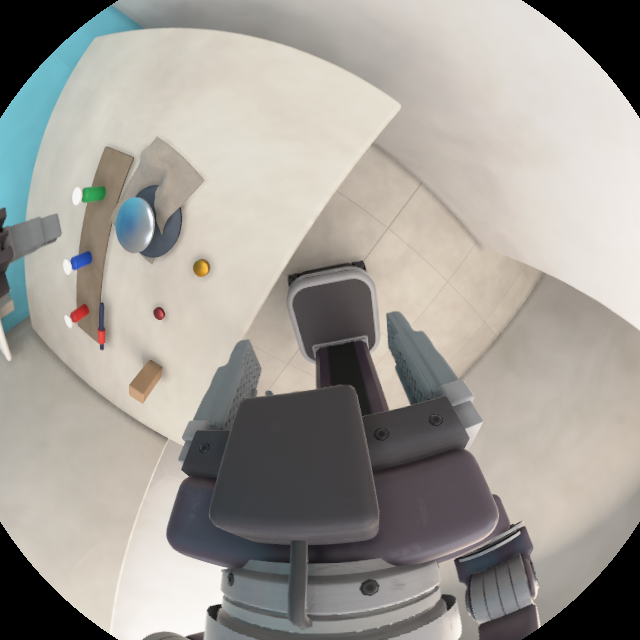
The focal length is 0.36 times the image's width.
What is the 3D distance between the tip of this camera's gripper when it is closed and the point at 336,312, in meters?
0.849

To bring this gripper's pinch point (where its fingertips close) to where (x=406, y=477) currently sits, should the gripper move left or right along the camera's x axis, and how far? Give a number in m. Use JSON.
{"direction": "right", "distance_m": 0.022}

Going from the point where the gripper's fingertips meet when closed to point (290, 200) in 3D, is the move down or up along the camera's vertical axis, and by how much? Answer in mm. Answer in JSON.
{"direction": "up", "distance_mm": 231}

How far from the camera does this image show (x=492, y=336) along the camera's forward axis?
1.398 metres

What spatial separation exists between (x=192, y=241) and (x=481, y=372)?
188.6 centimetres

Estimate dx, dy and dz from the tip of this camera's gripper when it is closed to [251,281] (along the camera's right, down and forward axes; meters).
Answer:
(-0.137, -0.093, 0.282)

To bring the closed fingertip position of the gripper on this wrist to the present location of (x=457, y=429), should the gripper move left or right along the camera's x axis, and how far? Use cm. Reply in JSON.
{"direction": "right", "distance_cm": 4.1}

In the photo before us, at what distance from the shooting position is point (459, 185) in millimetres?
694

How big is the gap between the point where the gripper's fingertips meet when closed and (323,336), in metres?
0.901

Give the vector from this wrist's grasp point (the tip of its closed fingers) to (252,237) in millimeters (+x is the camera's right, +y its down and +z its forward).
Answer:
(-127, -172, 241)

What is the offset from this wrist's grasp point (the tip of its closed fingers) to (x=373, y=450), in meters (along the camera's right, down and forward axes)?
(0.015, 0.021, -0.101)

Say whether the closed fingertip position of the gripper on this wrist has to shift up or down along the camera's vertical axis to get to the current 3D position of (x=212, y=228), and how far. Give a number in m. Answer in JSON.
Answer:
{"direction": "up", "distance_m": 0.194}

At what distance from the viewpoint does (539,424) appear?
2.617ft

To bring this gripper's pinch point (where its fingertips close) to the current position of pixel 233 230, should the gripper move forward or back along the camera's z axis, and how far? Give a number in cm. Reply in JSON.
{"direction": "forward", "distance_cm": 23.3}

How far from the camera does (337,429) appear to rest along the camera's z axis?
1.68 inches

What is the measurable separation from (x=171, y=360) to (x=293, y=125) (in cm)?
62.7

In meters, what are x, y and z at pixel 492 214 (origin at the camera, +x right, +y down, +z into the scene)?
(0.712, -0.435, 0.680)

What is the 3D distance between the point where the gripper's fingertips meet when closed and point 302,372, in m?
1.357

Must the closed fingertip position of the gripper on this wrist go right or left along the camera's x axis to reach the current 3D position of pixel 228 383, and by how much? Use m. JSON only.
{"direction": "left", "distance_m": 0.049}

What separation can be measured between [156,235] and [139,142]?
23.6cm
